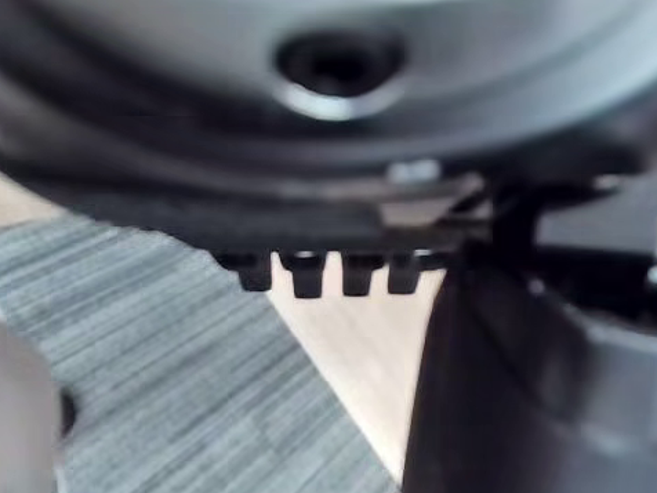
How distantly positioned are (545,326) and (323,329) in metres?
0.548

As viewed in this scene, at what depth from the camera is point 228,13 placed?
0.132 ft

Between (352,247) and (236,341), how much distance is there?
53.9cm

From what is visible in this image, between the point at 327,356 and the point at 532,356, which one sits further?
the point at 327,356

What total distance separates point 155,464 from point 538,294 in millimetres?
559

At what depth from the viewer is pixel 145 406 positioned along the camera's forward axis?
496 mm

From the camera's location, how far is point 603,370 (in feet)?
0.117

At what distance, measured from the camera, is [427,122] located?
0.043 metres

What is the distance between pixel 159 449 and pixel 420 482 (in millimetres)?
533

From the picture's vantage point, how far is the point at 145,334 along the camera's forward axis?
1.726 feet

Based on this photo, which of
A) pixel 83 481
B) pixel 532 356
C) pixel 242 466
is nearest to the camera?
pixel 532 356

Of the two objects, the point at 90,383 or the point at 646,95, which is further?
the point at 90,383

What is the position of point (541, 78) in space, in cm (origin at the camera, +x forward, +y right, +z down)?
(4.2, 2.1, -1.6)

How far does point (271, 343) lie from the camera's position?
58.5cm

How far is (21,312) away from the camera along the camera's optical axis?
0.483 metres

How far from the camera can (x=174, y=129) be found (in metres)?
0.045

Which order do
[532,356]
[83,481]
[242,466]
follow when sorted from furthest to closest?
[242,466]
[83,481]
[532,356]

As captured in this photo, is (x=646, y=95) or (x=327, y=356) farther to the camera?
(x=327, y=356)

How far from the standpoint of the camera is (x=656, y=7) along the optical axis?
41mm

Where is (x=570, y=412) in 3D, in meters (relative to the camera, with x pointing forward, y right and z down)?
(0.037, 0.023, 0.016)

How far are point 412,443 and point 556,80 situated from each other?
0.153ft

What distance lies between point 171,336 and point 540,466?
0.558 m

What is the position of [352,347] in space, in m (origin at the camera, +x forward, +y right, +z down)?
(0.572, 0.035, 0.145)
